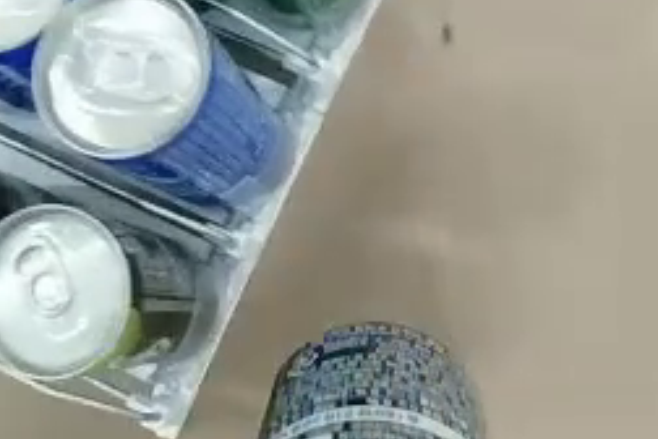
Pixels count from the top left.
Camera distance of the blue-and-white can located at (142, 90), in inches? 10.0
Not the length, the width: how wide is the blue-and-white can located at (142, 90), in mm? 46
